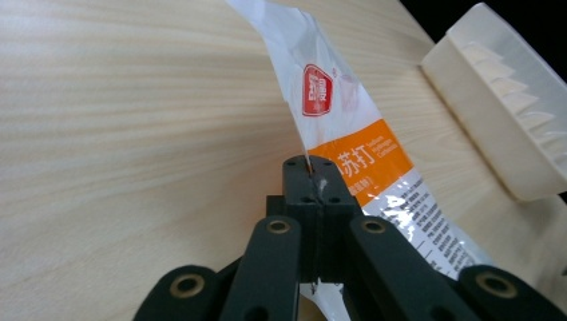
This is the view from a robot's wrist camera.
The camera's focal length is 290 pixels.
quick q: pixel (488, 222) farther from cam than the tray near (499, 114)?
no
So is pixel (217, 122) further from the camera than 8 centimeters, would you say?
yes
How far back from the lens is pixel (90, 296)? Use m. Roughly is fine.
Its depth is about 0.09 meters.
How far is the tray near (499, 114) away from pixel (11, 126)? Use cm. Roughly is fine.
The distance is about 40 centimeters.
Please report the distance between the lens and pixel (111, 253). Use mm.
Its depth is about 99 millimeters.
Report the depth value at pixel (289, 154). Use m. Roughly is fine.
0.17 meters or so.
